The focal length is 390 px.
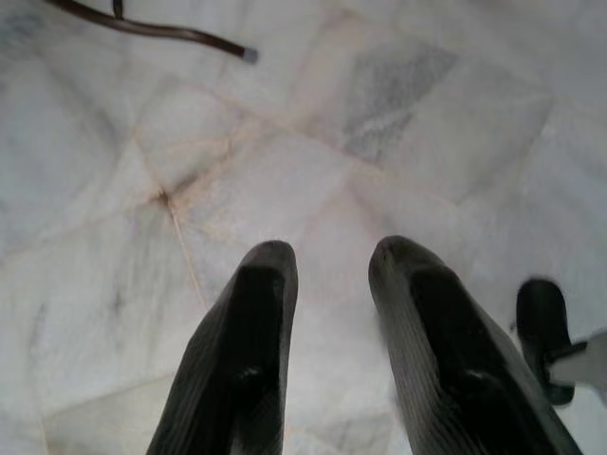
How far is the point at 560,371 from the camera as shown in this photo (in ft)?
1.796

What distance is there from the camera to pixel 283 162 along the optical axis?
2.307ft

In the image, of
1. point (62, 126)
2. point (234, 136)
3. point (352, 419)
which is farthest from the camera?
point (62, 126)

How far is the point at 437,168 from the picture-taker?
0.667 m

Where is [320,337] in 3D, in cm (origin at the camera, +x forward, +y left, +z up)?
(66.2, -2.2, -18.6)

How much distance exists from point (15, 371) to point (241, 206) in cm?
53.0

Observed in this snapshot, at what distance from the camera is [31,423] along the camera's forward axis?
719 millimetres

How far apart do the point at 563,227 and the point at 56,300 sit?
91.1 cm

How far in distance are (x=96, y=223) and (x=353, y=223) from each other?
0.490 m

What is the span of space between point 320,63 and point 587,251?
55.7cm

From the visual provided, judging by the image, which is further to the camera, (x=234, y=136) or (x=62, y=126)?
(x=62, y=126)

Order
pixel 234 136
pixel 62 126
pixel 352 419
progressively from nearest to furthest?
pixel 352 419 < pixel 234 136 < pixel 62 126

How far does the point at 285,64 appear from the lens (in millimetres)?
730

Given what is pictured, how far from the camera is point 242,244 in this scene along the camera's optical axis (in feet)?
2.287

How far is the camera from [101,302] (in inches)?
28.41

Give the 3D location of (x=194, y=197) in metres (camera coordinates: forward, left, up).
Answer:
(0.717, 0.206, 0.057)

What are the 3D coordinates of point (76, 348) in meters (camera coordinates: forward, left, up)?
(0.719, 0.427, -0.222)

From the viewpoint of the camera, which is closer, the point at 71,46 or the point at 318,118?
the point at 318,118

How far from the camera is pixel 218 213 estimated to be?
708 millimetres

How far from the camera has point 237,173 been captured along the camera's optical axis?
712mm

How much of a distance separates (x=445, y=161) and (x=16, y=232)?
83.9 cm

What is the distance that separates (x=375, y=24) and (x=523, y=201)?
41.6cm
